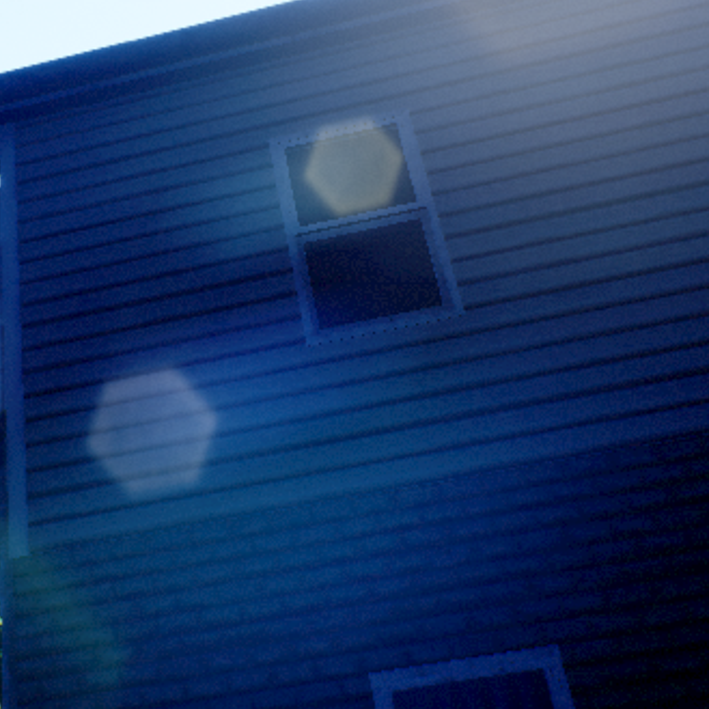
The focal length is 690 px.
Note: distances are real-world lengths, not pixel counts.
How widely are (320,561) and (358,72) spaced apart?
135 inches

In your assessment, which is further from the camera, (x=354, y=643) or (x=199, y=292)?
(x=199, y=292)

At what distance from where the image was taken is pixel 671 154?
15.6 feet

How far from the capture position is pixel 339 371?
4502 mm

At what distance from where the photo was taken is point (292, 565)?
13.9ft

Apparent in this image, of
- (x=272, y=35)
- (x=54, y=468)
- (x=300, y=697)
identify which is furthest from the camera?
(x=272, y=35)

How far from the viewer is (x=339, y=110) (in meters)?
4.94

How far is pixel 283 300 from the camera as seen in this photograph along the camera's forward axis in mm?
4622

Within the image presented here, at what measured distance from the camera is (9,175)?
4.91m

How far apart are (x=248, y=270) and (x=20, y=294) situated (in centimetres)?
168

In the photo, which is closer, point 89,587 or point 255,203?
point 89,587

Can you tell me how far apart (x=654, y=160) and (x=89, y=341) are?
4.00 meters

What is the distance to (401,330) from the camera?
4.55 metres

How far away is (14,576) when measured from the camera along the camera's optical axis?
4.27 m

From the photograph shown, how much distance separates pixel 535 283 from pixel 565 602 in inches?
73.5

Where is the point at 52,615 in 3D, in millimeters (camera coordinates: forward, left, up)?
(4214, 1858, -1586)

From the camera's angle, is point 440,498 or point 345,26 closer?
point 440,498

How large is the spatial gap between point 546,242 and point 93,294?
310 centimetres

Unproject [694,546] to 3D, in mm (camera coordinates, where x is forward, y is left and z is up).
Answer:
(4218, -1843, -1028)

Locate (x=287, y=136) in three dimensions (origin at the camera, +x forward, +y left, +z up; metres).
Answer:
(4.89, 0.49, 1.60)

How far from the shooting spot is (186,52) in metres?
4.73

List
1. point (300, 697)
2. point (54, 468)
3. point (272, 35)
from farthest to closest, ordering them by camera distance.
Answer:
point (272, 35) > point (54, 468) > point (300, 697)

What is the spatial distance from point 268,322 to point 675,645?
2.89 metres
